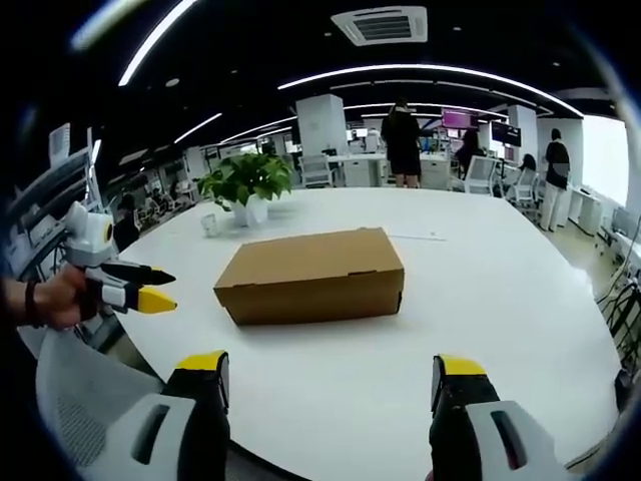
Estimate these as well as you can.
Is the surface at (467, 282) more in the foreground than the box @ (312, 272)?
no
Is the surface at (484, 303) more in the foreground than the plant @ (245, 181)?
yes
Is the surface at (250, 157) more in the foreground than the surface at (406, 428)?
no
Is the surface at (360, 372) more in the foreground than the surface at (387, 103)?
yes
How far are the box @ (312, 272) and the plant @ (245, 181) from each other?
21.6 in
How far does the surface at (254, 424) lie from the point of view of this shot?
7.5 in
